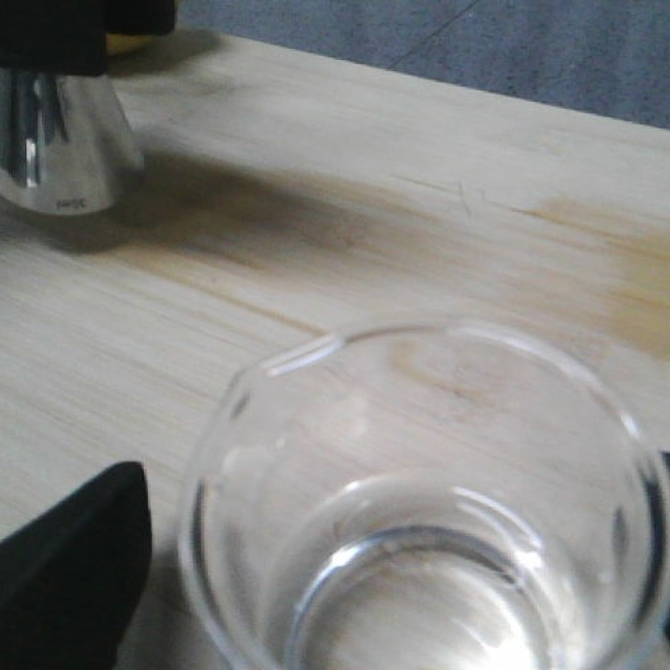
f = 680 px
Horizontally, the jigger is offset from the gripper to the left.
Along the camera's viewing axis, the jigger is 0.181 m out.
